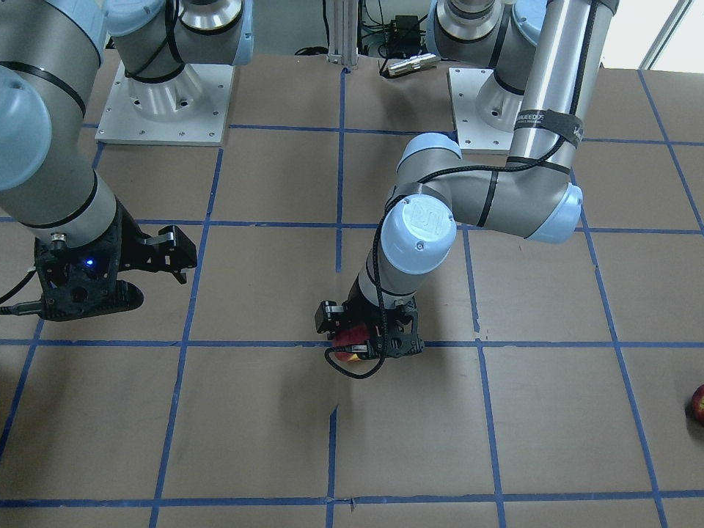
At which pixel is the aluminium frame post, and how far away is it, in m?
(342, 14), 1.086 m
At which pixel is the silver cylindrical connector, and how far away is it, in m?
(421, 61), 1.181 m
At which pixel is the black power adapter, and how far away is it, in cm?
(404, 28), 223.3 cm
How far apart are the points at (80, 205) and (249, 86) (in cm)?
81.1
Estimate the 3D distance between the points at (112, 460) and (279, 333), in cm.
30.2
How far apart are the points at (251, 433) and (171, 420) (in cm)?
12.4
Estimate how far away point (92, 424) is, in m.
0.77
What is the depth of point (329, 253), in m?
0.94
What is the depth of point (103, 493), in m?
0.72
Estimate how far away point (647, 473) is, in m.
0.77
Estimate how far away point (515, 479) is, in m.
0.76
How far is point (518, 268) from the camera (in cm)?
94.5
